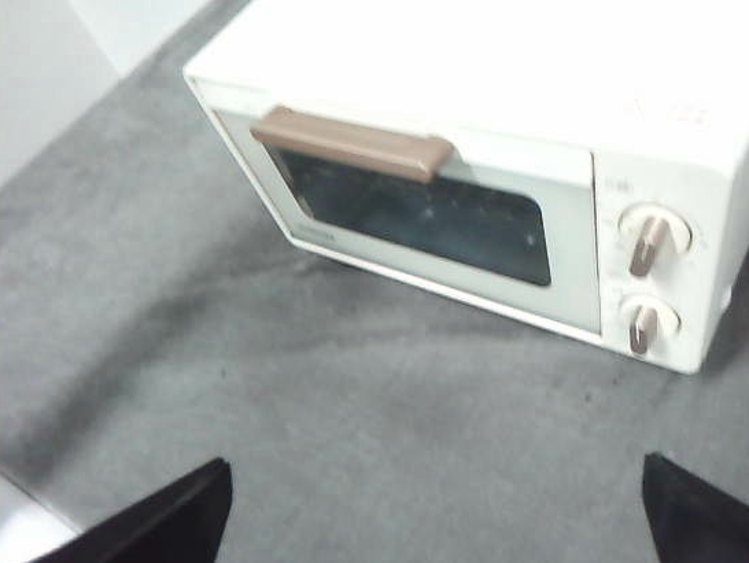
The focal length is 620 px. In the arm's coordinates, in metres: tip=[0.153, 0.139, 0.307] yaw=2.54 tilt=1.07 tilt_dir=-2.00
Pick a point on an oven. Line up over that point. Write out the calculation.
Oven: at (534, 151)
Spot straight below the gripper: below the image
Offset right in the image ≈ 0.024 m
Offset up in the image ≈ 0.219 m
Image right, in the arm's axes = (cos(yaw), sin(yaw)) = (cos(2.54), sin(2.54)) = (-0.824, 0.566)
Image up, in the arm's axes = (-sin(yaw), cos(yaw)) = (-0.566, -0.824)
Move = offset right × image right + offset up × image up = 0.024 × (-0.824, 0.566) + 0.219 × (-0.566, -0.824) = (-0.144, -0.167) m
Goal = tip + move = (0.153, 0.139) + (-0.144, -0.167) = (0.009, -0.028) m
Length of the move = √((-0.144)² + (-0.167)²) = 0.221 m
Lined up before moving (within 0.02 m)? 0.221 ≥ 0.02, so no
